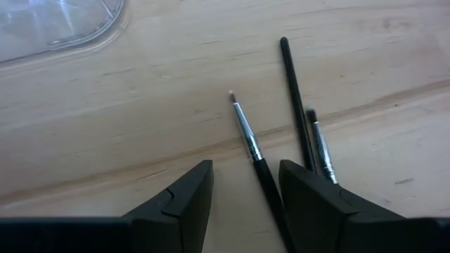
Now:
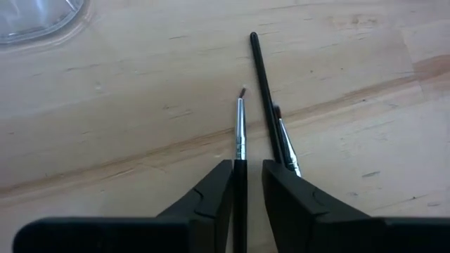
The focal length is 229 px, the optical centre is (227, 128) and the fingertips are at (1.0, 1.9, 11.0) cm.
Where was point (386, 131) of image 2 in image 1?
[420, 136]
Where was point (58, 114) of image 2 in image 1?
[95, 117]
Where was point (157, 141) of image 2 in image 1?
[189, 144]
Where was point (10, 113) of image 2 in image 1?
[52, 115]
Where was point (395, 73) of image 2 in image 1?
[430, 77]
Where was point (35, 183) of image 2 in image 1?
[74, 182]
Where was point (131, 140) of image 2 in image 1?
[163, 142]
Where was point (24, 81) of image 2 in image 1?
[66, 85]
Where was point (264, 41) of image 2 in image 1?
[294, 46]
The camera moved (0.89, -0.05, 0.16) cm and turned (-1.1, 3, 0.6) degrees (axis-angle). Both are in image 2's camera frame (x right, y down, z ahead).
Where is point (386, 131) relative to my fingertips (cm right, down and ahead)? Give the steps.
Same point in image 1: (420, 136)
Lens distortion: small, but the parallax is too slight for a reliable depth
Depth: about 11.4 cm
Right of the camera = (x - centre x) * depth / focal length = (386 - 227) * 11.4 / 229 = 7.9 cm
Down from the camera = (y - centre y) * depth / focal length = (131 - 128) * 11.4 / 229 = 0.1 cm
Offset = (right, down, depth) - fingertips = (7.9, 0.1, 11.4) - (1.0, 1.9, 11.0) = (6.9, -1.8, 0.4) cm
Between the fingers? no
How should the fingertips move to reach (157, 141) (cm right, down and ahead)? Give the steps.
Same point in image 1: (189, 144)
Lens distortion: small
With the camera's turn undone = (189, 144) rotated by (1.1, -3, -0.6) degrees = (177, 140)
Disparity in x = 177 - 157 = 20 px
Pixels from centre = 177 - 227 = -50 px
Depth = (focal length * move right - pixels from centre * move ahead) / disparity = (229 * 0.89 - (-50) * 0.16) / 20 = (203.81 - (-8)) / 20 = 211.81 / 20 = 10.6 cm
Right of the camera = (x - centre x) * depth / focal length = (157 - 227) * 10.6 / 229 = -3.2 cm
Down from the camera = (y - centre y) * depth / focal length = (141 - 128) * 10.6 / 229 = 0.6 cm
Offset = (right, down, depth) - fingertips = (-3.2, 0.6, 10.6) - (1.0, 1.9, 11.0) = (-4.2, -1.3, -0.4) cm
Between the fingers? maybe
